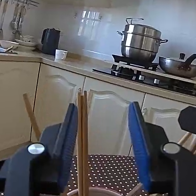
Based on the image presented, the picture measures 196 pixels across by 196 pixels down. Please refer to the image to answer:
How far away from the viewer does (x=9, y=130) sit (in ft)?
4.634

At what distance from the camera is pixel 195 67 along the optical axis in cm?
121.5

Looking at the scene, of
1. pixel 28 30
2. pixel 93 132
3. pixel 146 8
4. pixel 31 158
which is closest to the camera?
pixel 31 158

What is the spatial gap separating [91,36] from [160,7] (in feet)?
2.341

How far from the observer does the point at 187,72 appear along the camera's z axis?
1204mm

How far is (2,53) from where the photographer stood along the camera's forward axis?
122.1 centimetres

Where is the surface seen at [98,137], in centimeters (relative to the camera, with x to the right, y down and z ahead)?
(0.3, 26.1, 136.0)

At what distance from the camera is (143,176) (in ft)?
0.264

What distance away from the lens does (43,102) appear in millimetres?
1540

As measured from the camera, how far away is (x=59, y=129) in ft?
0.333

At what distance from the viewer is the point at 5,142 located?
141.8cm

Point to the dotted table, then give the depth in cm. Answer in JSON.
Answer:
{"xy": [109, 168], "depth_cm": 46.4}

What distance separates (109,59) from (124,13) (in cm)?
43.8

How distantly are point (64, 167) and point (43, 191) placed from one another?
0.55 inches

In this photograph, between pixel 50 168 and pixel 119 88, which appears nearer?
pixel 50 168

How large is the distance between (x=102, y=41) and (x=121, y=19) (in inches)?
10.87

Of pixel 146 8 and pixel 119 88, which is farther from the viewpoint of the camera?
pixel 146 8

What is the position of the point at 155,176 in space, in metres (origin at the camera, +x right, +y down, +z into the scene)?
(0.022, 0.031, 0.075)
